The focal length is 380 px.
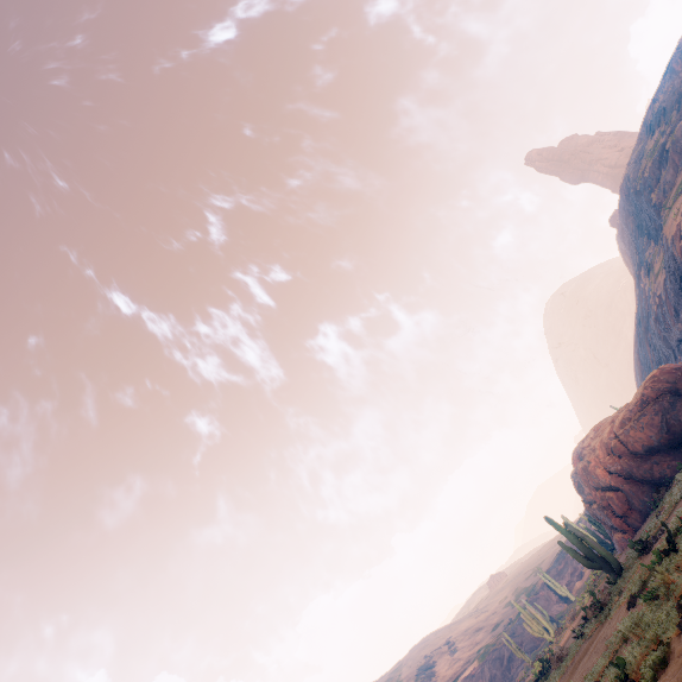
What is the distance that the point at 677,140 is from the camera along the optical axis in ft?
136

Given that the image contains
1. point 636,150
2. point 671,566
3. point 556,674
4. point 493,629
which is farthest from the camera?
point 636,150

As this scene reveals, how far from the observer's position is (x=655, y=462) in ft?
63.8

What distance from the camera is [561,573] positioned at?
2152 inches

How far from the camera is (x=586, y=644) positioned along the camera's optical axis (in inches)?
474

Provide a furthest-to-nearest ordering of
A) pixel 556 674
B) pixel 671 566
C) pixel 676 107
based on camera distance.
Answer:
pixel 676 107 → pixel 556 674 → pixel 671 566

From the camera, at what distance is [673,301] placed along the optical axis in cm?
3676

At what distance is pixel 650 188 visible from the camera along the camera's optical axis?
48803mm

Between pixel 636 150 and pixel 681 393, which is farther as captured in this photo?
pixel 636 150

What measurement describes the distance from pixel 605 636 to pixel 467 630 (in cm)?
7065

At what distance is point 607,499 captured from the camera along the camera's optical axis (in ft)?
70.6

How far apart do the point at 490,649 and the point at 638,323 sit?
5184 cm

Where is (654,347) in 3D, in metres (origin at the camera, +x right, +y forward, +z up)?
(41.34, 48.16, -0.82)

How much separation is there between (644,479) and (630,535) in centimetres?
349

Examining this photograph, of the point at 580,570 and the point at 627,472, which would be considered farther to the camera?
the point at 580,570

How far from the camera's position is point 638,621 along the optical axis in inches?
242

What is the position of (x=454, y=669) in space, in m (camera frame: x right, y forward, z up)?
(16.76, 55.11, -47.74)

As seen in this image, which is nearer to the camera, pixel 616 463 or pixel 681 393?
pixel 681 393

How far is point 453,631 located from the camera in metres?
67.8

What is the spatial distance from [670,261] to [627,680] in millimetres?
41736

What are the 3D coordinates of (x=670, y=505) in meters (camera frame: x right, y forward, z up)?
(11.32, 12.55, -5.61)

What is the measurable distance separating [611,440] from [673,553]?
1661 centimetres

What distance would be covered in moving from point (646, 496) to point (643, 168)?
54.8m
